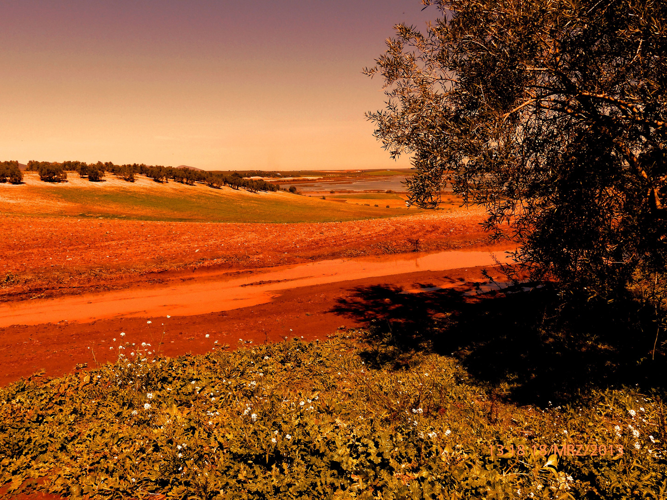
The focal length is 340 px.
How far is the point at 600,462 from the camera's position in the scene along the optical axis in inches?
197

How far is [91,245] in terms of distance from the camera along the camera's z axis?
76.4 ft

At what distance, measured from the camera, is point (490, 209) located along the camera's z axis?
26.3 ft

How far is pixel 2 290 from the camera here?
15.8m

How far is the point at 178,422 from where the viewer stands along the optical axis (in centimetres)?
657

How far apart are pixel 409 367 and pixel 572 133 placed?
7.30 m

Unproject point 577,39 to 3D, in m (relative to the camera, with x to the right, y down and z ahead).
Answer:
(5.34, -4.62, 7.48)

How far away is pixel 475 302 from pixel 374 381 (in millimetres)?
8436

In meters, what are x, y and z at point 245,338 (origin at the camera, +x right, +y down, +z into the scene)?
(-3.09, 3.11, 12.02)

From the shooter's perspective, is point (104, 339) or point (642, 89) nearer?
point (642, 89)

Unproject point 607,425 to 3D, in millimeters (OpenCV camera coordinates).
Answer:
(5215, 3340, 6484)

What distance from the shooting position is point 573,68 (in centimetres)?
754

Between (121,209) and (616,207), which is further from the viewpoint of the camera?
(121,209)

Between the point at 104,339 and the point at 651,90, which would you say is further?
the point at 104,339

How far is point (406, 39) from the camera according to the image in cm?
977

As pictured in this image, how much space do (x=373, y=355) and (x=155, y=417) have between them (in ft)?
19.8

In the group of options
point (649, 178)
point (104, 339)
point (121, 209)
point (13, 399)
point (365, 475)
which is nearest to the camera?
point (365, 475)

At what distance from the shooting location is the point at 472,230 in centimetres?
3100

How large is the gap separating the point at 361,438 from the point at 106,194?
5404cm

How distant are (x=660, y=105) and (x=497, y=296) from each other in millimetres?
10861

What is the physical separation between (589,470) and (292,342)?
26.8 ft

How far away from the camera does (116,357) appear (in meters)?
10.4

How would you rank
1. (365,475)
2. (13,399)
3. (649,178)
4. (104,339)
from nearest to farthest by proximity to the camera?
(365,475) < (649,178) < (13,399) < (104,339)
